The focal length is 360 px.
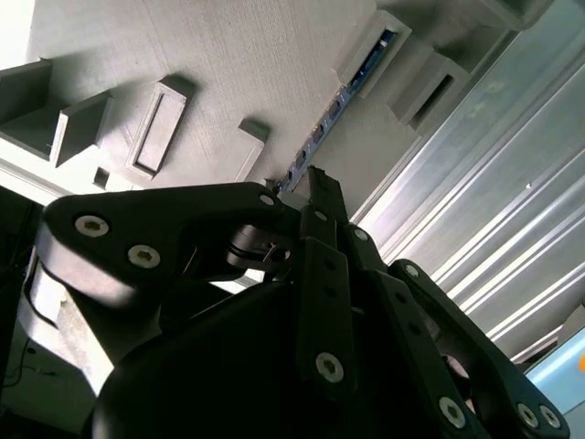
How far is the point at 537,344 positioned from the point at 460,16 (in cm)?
26.4

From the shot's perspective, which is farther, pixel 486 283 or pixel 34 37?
pixel 486 283

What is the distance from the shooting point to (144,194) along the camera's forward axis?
0.303 feet

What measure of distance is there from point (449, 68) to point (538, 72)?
0.066m

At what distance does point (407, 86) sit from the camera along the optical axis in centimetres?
18.9

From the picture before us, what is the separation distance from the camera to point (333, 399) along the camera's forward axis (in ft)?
0.200

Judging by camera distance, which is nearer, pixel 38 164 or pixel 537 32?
pixel 537 32

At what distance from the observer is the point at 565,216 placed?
23.3 centimetres

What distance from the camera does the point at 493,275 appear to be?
0.261m

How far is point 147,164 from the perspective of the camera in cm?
21.4

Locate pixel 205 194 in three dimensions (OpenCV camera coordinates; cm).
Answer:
(-2.5, -0.6, 10.4)

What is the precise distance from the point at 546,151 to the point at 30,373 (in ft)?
6.706

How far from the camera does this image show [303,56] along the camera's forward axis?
0.186 m

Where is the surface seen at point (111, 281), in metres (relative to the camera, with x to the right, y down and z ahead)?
(-0.034, 0.012, 0.068)

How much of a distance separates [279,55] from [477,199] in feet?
0.496

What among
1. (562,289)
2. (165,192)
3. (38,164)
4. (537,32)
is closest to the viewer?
(165,192)

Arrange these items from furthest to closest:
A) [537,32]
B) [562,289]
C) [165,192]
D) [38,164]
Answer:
[562,289]
[38,164]
[537,32]
[165,192]

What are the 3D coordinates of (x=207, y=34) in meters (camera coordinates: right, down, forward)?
(-0.043, -0.092, 0.182)

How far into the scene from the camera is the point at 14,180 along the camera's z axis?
0.244 meters

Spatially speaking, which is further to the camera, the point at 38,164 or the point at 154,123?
the point at 38,164

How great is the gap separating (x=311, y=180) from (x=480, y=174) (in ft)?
0.415

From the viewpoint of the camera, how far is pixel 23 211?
111.5 centimetres

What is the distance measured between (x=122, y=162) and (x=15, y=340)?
1740 millimetres
